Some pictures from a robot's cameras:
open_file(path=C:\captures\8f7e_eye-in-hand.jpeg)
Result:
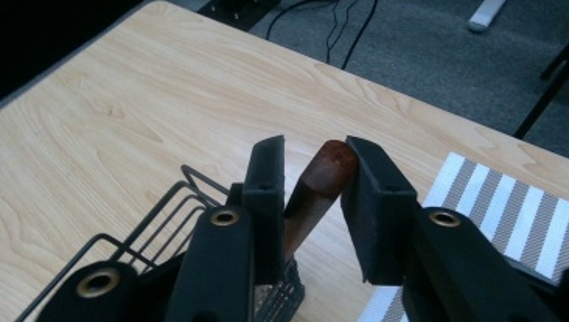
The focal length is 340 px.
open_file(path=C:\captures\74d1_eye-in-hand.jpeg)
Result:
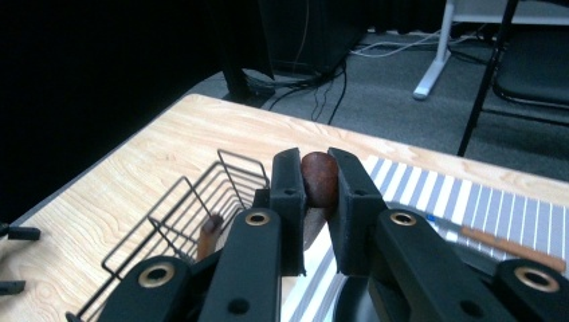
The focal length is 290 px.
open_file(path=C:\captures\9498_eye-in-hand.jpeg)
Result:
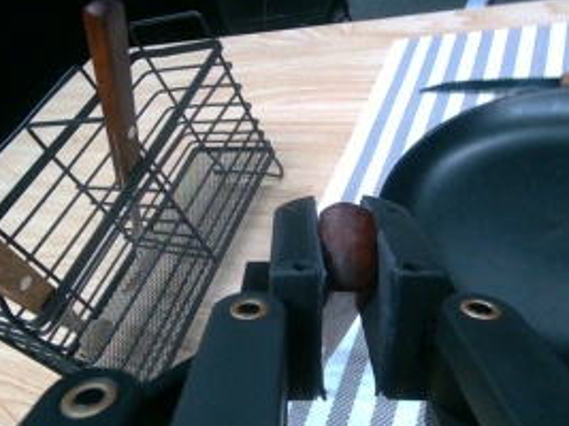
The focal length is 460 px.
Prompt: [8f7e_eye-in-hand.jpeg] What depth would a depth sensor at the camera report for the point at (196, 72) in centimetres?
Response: From the lens, the point at (196, 72) is about 43.4 cm away.

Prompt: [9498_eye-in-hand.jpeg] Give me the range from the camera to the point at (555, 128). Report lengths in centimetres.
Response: The point at (555, 128) lies at roughly 30.4 cm from the camera.

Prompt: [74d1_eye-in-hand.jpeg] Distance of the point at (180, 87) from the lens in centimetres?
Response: The point at (180, 87) has a depth from the camera of 144.2 cm.

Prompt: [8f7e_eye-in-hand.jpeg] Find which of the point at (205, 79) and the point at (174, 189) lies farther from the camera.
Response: In terms of distance to the camera, between the point at (205, 79) and the point at (174, 189) the larger belongs to the point at (205, 79).

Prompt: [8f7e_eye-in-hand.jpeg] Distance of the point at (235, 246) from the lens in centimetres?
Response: The camera is separated from the point at (235, 246) by 6.2 cm.

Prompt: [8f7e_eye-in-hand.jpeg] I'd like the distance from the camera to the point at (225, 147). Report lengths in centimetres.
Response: The distance from the camera to the point at (225, 147) is 36.4 cm.

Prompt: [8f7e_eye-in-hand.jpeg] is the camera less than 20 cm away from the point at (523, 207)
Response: no

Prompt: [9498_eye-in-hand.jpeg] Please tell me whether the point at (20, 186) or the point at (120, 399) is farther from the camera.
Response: Out of the point at (20, 186) and the point at (120, 399), the one further from the camera is the point at (20, 186).

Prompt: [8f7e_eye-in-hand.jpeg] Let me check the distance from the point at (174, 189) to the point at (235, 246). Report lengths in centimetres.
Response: A straight line from the point at (174, 189) to the point at (235, 246) would be 14.1 cm long.

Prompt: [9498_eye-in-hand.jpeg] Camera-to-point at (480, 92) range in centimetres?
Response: The estimated depth of the point at (480, 92) from the camera is 37.0 cm.

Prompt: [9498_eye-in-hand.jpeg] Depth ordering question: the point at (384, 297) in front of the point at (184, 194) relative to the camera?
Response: yes

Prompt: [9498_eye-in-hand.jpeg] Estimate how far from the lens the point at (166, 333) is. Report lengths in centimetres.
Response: The point at (166, 333) lies at roughly 31.5 cm from the camera.

